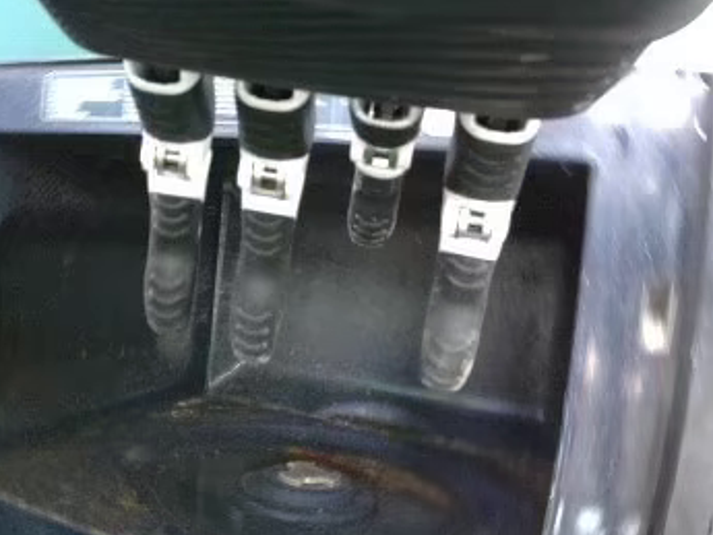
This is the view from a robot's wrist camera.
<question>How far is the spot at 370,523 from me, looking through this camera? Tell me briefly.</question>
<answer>Looks like 38.4 cm.</answer>
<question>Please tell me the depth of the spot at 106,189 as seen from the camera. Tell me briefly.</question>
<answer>Around 45.6 cm.</answer>
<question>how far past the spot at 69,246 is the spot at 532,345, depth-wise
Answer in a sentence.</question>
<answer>It's 7.4 cm farther away.</answer>
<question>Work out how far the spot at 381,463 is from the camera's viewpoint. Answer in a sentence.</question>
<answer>That's 48.4 cm.</answer>
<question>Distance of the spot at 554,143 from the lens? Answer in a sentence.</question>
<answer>I'd estimate 24.1 cm.</answer>
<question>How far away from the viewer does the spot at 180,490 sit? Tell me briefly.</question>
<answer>39.2 cm or so.</answer>
